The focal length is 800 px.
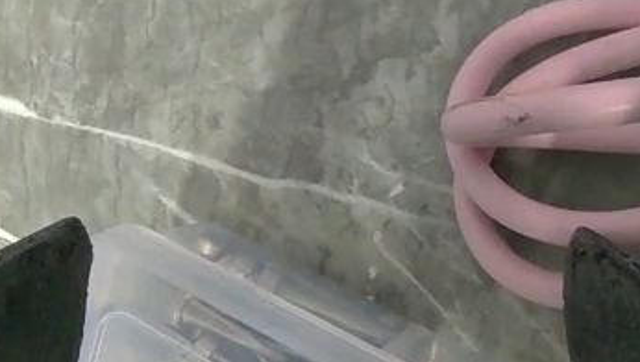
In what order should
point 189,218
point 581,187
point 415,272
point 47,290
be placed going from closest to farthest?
point 47,290 < point 581,187 < point 415,272 < point 189,218

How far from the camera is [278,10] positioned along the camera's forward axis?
0.19 metres

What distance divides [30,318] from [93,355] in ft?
0.37

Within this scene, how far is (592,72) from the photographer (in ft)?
0.48

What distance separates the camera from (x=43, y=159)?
0.23 metres

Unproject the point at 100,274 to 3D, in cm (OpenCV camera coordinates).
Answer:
(-6.1, 2.6, 22.7)

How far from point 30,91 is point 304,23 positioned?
91mm

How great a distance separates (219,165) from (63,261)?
7.4 cm

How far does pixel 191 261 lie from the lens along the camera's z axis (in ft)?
0.70

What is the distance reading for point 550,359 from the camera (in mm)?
173

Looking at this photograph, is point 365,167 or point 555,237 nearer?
point 555,237

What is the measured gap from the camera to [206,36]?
0.20 meters

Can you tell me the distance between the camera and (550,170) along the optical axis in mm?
167

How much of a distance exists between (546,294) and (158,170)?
11.0 cm

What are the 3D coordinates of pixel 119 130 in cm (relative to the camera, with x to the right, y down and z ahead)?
(-5.4, -1.4, 22.0)

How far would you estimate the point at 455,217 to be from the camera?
179mm

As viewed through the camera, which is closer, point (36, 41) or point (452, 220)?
point (452, 220)

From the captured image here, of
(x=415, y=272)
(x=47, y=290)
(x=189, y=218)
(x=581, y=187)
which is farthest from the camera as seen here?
(x=189, y=218)

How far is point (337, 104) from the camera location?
0.19 m

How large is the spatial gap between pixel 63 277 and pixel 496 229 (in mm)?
84

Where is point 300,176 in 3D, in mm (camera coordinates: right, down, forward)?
(-4, -1, 196)

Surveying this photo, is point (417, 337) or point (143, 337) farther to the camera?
point (143, 337)

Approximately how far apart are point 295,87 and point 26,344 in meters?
0.09
